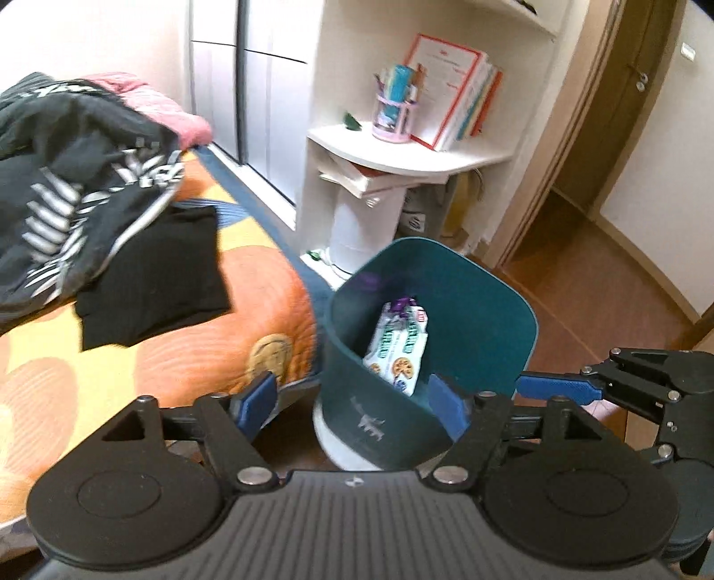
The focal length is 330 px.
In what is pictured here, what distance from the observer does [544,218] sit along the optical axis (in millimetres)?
1461

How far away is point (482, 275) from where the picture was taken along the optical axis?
42.5 cm

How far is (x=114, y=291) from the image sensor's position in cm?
35.3

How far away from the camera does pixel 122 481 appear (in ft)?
0.162

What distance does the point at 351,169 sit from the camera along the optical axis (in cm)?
70.6

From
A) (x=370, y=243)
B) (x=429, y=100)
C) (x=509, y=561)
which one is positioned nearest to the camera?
(x=509, y=561)

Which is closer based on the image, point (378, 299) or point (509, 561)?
point (509, 561)

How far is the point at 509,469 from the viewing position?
0.057 meters

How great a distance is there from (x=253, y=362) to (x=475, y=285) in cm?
30.9

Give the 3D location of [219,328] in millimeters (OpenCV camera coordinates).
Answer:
(-160, 36, 378)

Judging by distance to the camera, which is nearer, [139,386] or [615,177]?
[139,386]

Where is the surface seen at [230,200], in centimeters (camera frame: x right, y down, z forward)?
(-20.6, -16.4, 52.1)

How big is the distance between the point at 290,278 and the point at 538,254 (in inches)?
46.89

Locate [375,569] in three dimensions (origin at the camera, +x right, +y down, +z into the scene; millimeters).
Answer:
(3, 40, 37)

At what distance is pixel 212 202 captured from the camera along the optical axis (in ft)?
1.673

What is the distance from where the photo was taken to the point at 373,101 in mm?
734

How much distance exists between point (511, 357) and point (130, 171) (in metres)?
0.620

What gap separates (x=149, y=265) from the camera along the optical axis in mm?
356

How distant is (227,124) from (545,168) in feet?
3.664

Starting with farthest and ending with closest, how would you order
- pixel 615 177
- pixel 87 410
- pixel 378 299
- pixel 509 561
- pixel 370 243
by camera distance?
pixel 615 177 → pixel 370 243 → pixel 378 299 → pixel 87 410 → pixel 509 561

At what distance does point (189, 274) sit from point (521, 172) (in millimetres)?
938

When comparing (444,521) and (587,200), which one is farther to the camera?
(587,200)

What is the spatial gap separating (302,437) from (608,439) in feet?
2.315
